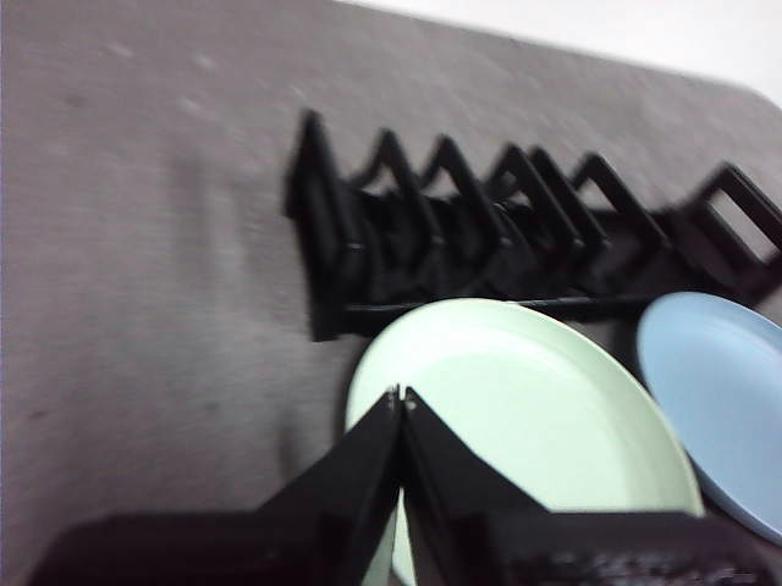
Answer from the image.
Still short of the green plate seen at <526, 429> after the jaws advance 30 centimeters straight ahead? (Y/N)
N

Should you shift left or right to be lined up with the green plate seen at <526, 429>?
right

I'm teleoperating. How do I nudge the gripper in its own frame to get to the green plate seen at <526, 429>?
7.6 centimeters to the right; 12.2 centimeters down; 17.1 centimeters forward

